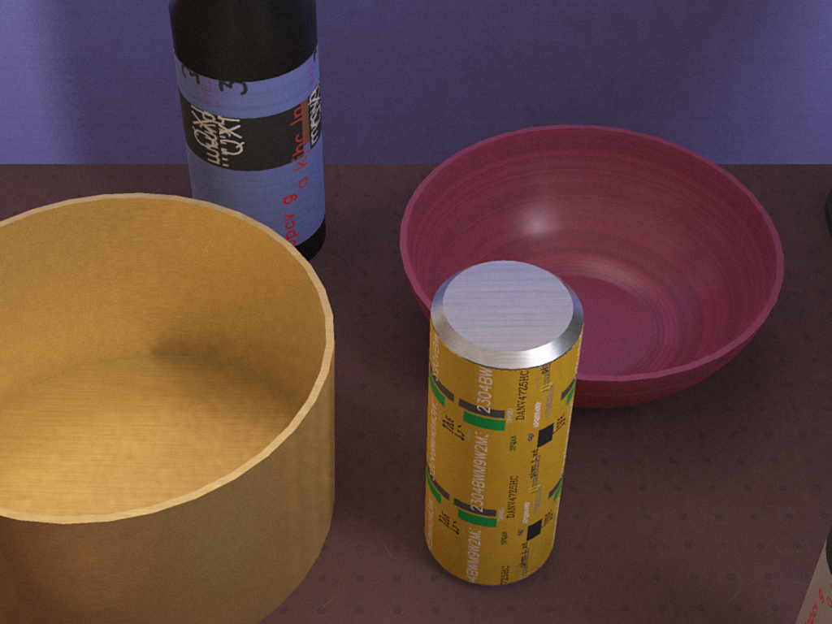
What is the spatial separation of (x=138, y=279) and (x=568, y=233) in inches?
8.42

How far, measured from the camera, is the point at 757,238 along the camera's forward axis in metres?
0.638

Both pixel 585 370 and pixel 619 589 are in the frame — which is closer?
pixel 619 589

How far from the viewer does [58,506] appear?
1.905 ft

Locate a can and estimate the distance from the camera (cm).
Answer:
(499, 418), 48.5 cm

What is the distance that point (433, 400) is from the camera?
19.84 inches

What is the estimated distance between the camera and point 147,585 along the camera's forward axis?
49.5 centimetres

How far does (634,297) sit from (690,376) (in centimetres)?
10.5

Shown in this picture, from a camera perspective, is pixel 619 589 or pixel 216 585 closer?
pixel 216 585

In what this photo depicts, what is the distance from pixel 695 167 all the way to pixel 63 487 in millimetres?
325

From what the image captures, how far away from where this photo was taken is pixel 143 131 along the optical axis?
0.994m

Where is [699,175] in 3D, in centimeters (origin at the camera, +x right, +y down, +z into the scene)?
(13.5, -6.5, 66.7)

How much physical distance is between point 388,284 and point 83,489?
0.181m

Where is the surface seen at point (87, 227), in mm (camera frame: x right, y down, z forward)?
(-138, -36, 588)

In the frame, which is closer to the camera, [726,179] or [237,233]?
[237,233]

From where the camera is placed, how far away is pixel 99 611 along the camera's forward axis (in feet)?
1.646

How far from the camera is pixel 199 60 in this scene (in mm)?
603

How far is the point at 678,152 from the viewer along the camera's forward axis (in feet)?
2.199
